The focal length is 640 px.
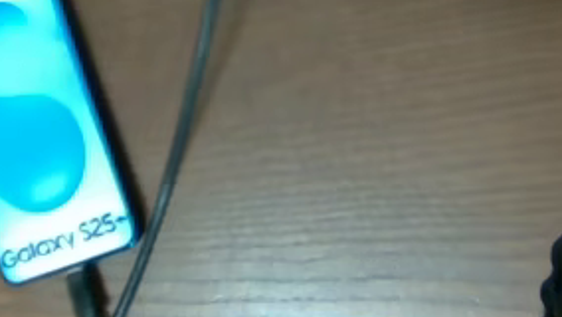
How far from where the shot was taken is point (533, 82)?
257 millimetres

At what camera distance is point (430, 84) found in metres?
0.26

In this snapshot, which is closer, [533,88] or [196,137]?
[533,88]

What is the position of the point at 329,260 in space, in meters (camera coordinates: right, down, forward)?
(0.019, 0.042, 0.277)

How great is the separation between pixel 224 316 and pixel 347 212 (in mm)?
71

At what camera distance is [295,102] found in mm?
273

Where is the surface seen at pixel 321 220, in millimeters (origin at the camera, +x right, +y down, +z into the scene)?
(16, 25, 275)

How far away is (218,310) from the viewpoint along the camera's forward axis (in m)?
0.29

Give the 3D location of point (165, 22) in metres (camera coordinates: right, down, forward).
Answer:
(-0.052, -0.060, 0.278)

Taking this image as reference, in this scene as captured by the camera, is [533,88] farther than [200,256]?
No

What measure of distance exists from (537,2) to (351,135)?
8.7 cm

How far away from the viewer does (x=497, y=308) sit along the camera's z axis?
267mm

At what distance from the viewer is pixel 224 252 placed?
284 millimetres

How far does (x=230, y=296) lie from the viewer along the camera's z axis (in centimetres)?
28.5

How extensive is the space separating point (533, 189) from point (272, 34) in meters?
0.12

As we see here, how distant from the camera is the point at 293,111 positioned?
0.27m

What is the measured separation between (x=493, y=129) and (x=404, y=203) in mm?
45

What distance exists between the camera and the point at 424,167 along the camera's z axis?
267mm

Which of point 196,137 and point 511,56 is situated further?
point 196,137

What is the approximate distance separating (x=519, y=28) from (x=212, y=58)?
0.404 ft

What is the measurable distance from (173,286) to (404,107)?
12.7 cm
